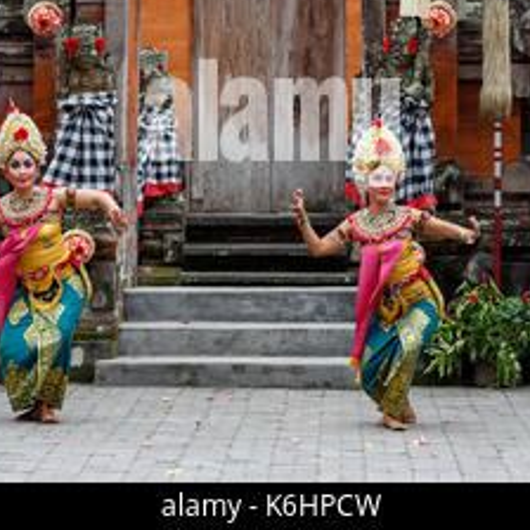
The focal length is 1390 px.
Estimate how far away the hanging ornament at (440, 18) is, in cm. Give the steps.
Endpoints: (440, 0), (440, 38)
Real size ≈ 32.6 cm
Size in the image = 38 - 0 = 38 px
Distance = focal length * real size / size in the image = 1390 * 32.6 / 38 = 1192.5 cm
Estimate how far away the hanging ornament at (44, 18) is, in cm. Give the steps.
Endpoints: (44, 0), (44, 37)
Real size ≈ 30.9 cm
Size in the image = 37 - 0 = 37 px
Distance = focal length * real size / size in the image = 1390 * 30.9 / 37 = 1160.8 cm
